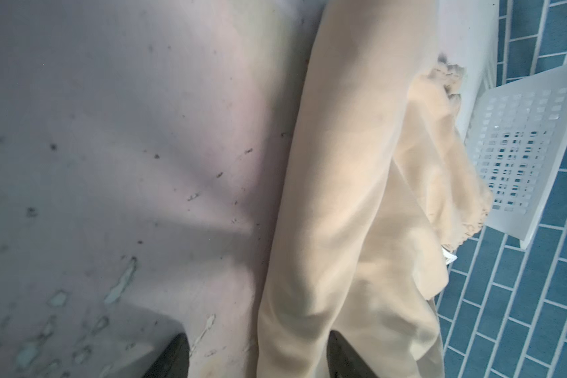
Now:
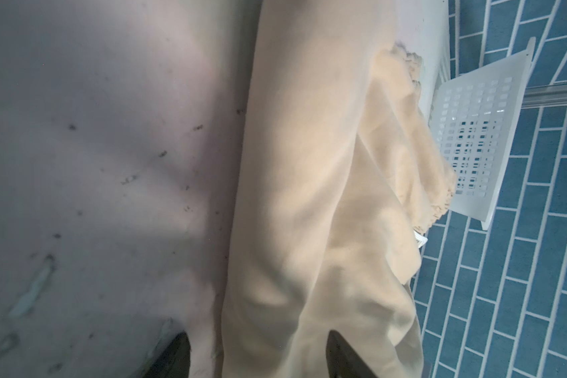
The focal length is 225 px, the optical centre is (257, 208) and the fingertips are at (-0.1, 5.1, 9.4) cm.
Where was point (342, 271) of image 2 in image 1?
[367, 284]
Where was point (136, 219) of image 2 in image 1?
[195, 229]
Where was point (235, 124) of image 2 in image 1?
[279, 146]
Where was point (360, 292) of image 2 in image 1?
[385, 306]
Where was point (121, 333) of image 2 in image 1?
[177, 323]
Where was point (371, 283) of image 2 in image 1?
[395, 298]
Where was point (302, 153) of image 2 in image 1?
[343, 185]
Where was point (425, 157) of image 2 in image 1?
[459, 177]
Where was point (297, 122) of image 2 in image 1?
[342, 159]
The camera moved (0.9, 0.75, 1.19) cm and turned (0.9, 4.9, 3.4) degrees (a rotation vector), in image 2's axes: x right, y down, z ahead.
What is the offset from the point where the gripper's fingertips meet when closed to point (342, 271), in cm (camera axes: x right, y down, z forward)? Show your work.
In image 1: (367, 284)
Lens distortion: small
Corrected for the turn = (367, 284) rotated by (-0.9, -4.9, -3.4) degrees = (349, 279)
Disparity in y = 279 − 271 = 8 px, too small to triangulate
Depth ≈ 12.8 cm
Right of the camera ≈ 4.9 cm
Down from the camera ≈ 3.3 cm
Offset = (right, down, depth) − fingertips = (4.9, 3.3, 12.8) − (-0.1, 5.1, 9.4) = (5.0, -1.8, 3.4) cm
Between the fingers? no
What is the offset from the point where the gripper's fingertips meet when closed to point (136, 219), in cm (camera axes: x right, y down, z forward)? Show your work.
In image 1: (195, 229)
Lens distortion: small
Corrected for the turn = (195, 229) rotated by (-0.9, -4.9, -3.4) degrees = (175, 238)
Disparity in x = 175 − 136 = 39 px
Pixels from centre = 175 − 257 = -82 px
Depth = (focal length × move right − pixels from centre × move ahead) ÷ disparity = (225 × 0.9 − (-82) × 1.19) ÷ 39 = (202.5 − (-97.58)) ÷ 39 = 300.08 ÷ 39 = 7.7 cm
Right of the camera = (x − centre x) × depth ÷ focal length = (136 − 257) × 7.7 ÷ 225 = -4.1 cm
Down from the camera = (y − centre y) × depth ÷ focal length = (219 − 208) × 7.7 ÷ 225 = 0.4 cm
Offset = (right, down, depth) − fingertips = (-4.1, 0.4, 7.7) − (-0.1, 5.1, 9.4) = (-4.0, -4.7, -1.7) cm
Between the fingers? no
